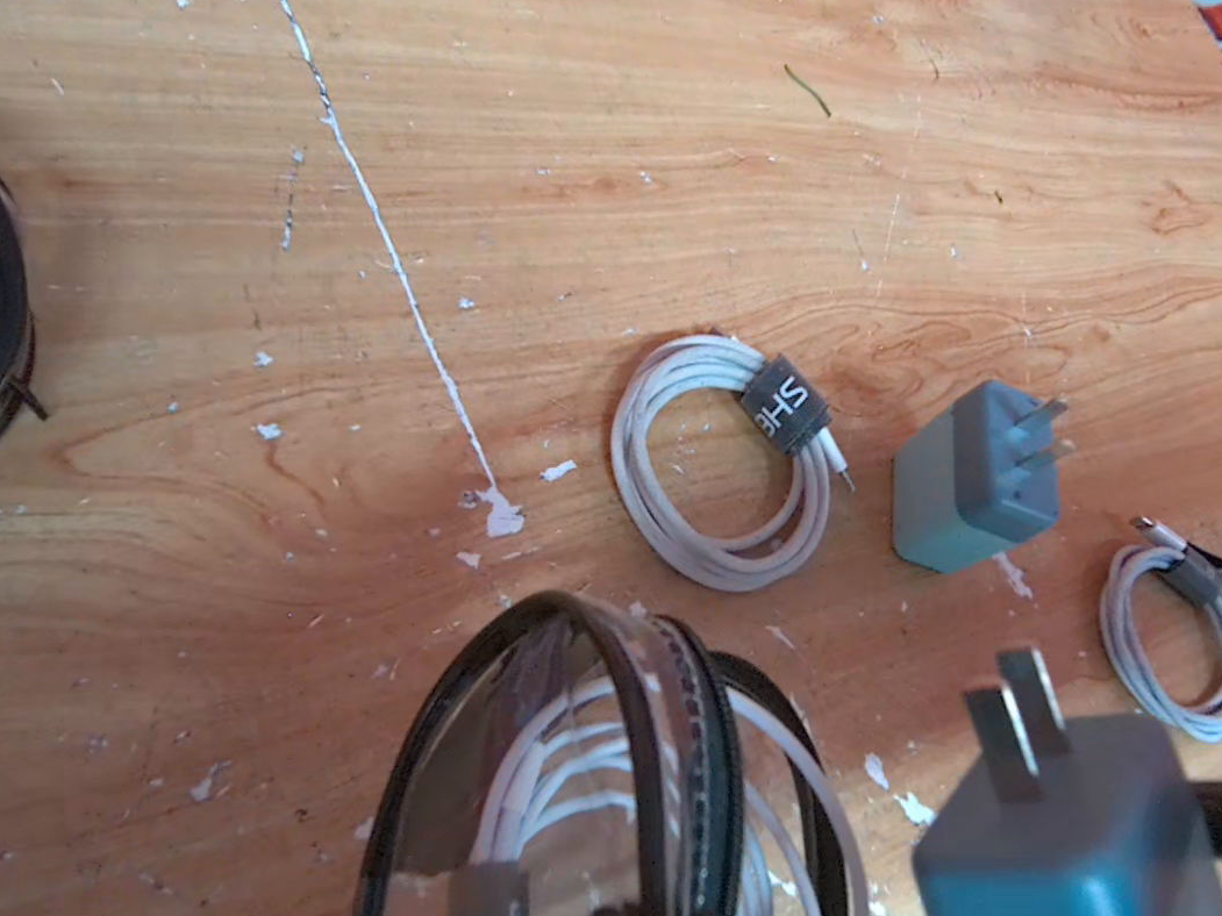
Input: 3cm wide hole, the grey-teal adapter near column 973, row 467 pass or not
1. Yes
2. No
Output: 2.
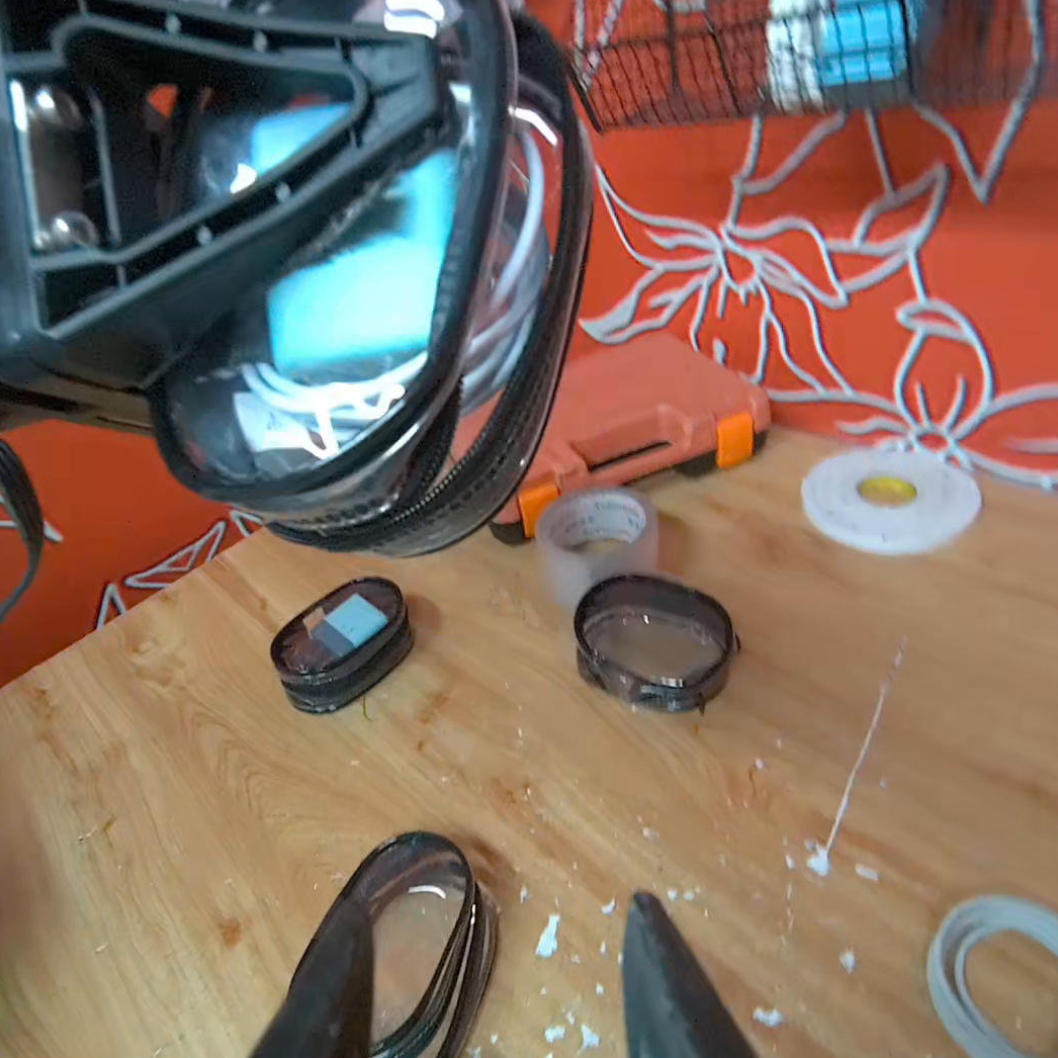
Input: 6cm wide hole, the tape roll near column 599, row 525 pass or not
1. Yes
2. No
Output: 2.
